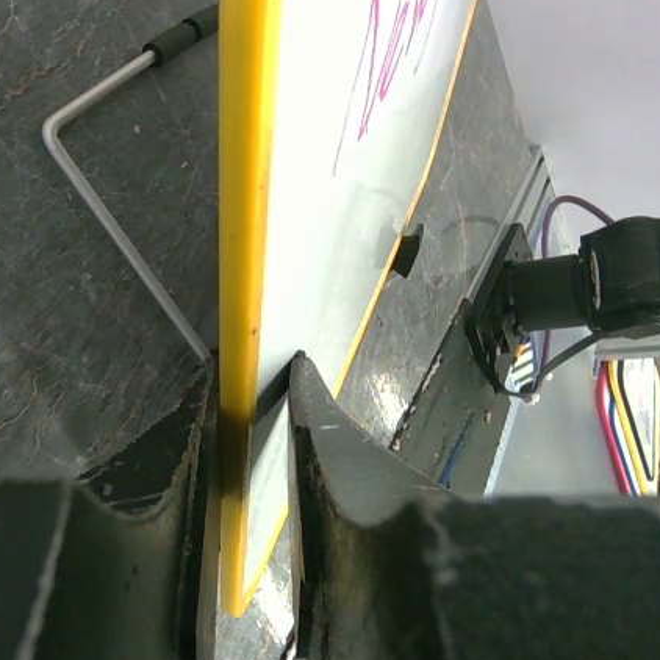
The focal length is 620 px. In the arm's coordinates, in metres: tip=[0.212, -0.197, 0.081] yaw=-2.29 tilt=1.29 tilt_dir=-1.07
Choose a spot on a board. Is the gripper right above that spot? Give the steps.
Board: at (346, 11)
Where the gripper would land: (75, 396)
Offset right in the picture ~ -0.040 m, after correcting for the viewing angle (in raw pixels, the point is right of the landing spot)
Offset up in the picture ~ 0.049 m
Picture right, in the arm's axes = (cos(yaw), sin(yaw)) = (cos(-2.29), sin(-2.29)) = (-0.659, -0.752)
Picture up, in the arm's axes = (-sin(yaw), cos(yaw)) = (0.752, -0.659)
Move = offset right * picture right + offset up * picture up = -0.040 * (-0.659, -0.752) + 0.049 * (0.752, -0.659) = (0.063, -0.002) m
Goal = tip + move = (0.212, -0.197) + (0.063, -0.002) = (0.275, -0.199) m
Length of the move = sqrt(0.063**2 + (-0.002)**2) = 0.063 m
Lined up (within 0.02 m)? 0.063 >= 0.02, so no
